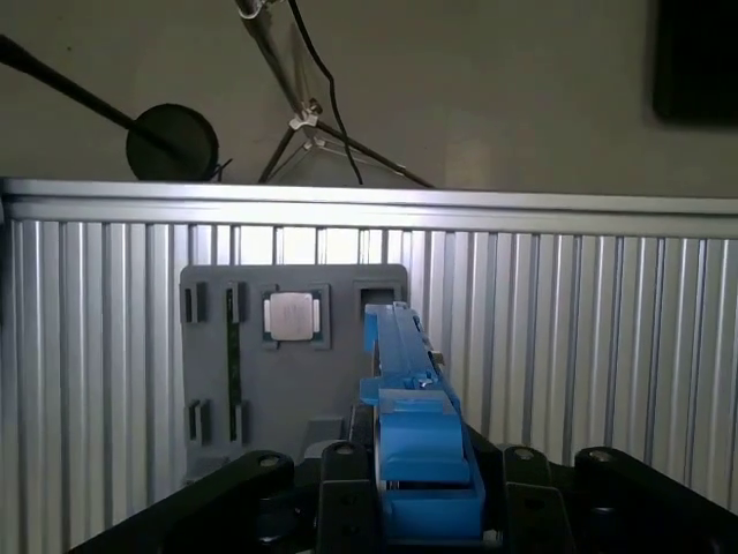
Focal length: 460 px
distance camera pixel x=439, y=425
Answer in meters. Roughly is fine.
Roughly 0.11 m.
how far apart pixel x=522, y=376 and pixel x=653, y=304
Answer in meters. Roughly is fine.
Roughly 0.14 m.
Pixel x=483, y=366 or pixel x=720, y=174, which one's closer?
Pixel x=483, y=366.
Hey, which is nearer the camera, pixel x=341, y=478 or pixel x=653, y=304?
Pixel x=341, y=478.
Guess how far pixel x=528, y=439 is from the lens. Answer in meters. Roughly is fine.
Roughly 0.43 m.
